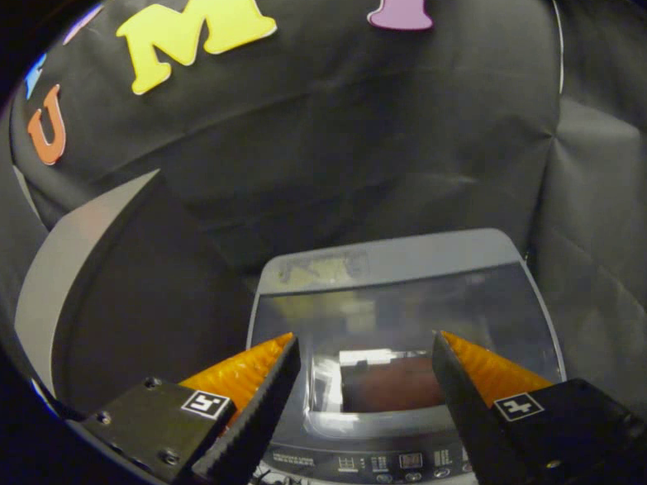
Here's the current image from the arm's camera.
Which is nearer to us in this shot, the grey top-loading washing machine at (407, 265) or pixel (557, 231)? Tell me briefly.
the grey top-loading washing machine at (407, 265)

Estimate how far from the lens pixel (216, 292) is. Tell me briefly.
About 32 cm.

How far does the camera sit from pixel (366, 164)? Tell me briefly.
Maybe 67 cm.

